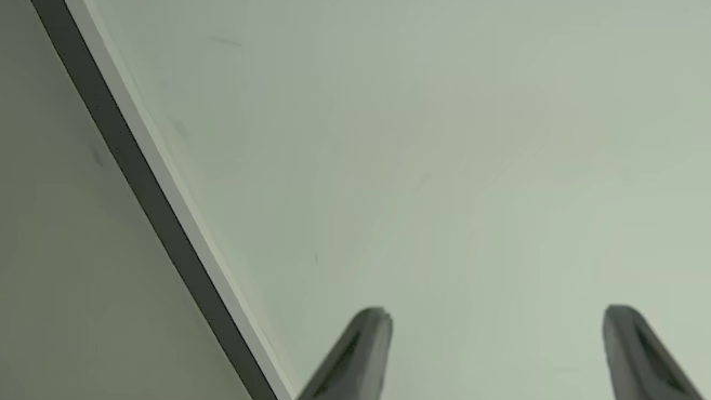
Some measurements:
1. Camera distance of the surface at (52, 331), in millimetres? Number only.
615
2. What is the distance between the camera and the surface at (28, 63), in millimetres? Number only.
684
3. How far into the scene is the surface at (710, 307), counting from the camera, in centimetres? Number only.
60.1
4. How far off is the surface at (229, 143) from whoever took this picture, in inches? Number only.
27.8
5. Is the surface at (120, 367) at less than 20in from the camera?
No
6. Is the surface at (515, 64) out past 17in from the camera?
Yes
